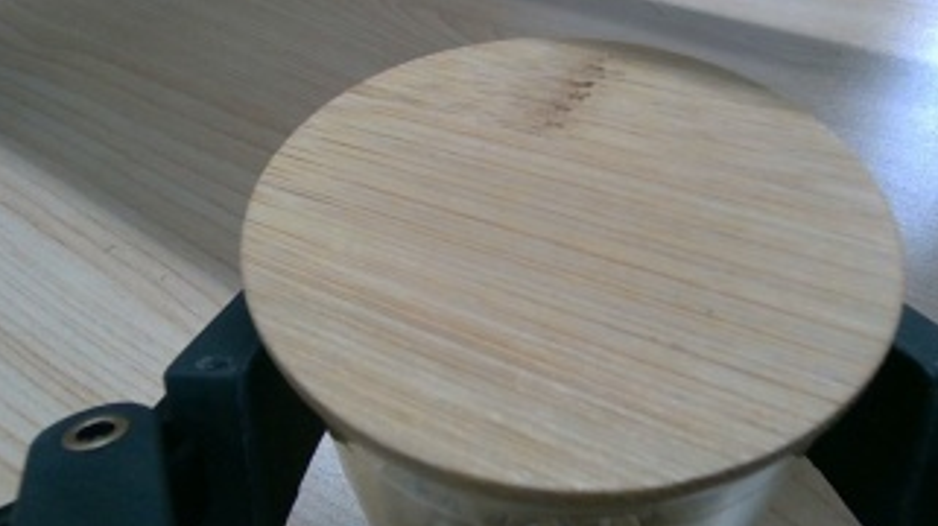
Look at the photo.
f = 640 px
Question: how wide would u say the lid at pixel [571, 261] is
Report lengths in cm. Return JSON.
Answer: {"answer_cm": 5.5}

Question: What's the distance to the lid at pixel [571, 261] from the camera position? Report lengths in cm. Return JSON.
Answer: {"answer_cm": 5.4}

